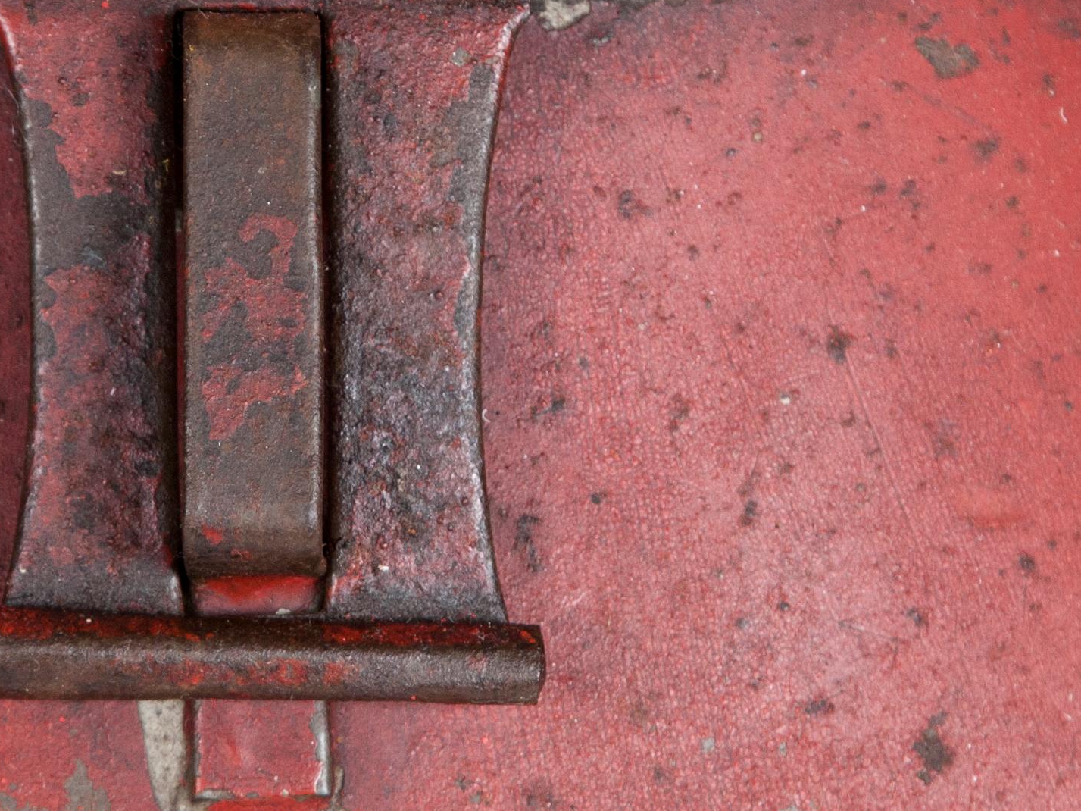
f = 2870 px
The actual distance between the metal latch seen at x=260, y=170 and the dark brown metal strip seen at x=252, y=295 is close to 7 mm.
In camera coordinates, the dark brown metal strip seen at x=252, y=295 has a depth of 151 mm.
Measured from the camera, the metal latch seen at x=260, y=170 is 152 mm away.
From where the picture was taken, the point at x=688, y=520 is about 156 mm away.
Judging by eye, the point at x=909, y=782 is 155 mm from the camera.
The straight-line distance between the point at x=688, y=520 and the point at x=876, y=627 is 12 mm.
